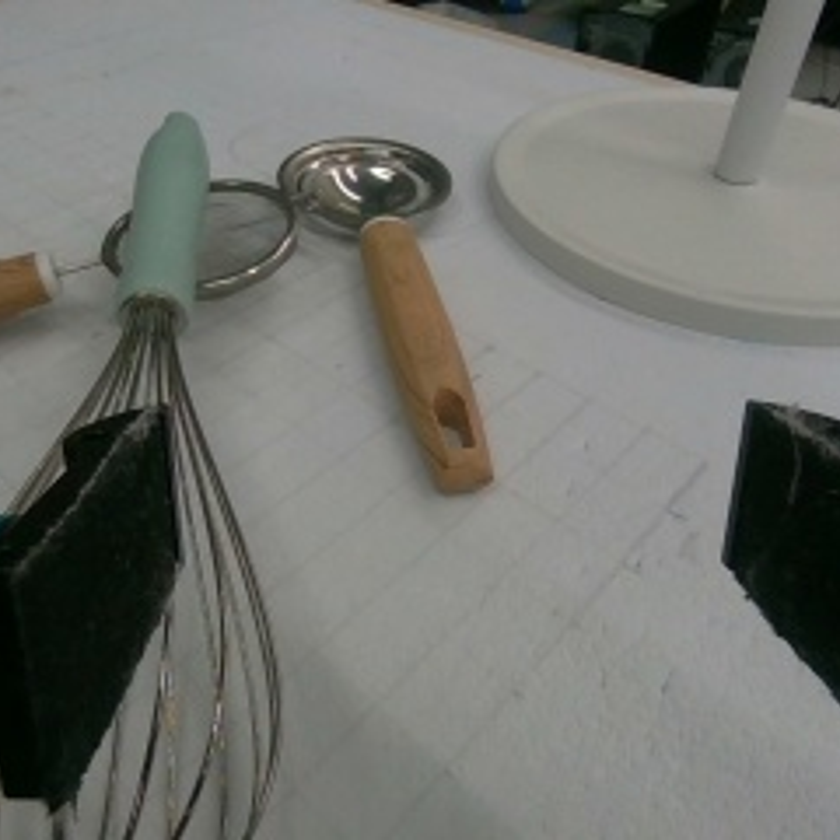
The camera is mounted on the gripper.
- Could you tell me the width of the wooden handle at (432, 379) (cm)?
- Roughly 1.9cm.
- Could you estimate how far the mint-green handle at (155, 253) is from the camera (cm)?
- Roughly 21.8cm.
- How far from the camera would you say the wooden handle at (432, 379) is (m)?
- Roughly 0.217m.
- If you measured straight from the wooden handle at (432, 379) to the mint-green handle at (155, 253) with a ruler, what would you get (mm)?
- Roughly 87mm.
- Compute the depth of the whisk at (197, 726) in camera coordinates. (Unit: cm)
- Roughly 16.0cm.
